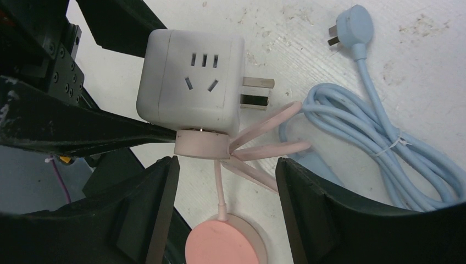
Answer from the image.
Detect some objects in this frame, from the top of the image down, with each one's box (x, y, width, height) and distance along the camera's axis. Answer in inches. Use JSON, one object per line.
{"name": "blue power cable", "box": [301, 6, 165, 206], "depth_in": 8.6}
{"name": "pink corded device", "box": [137, 30, 173, 234], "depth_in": 5.2}

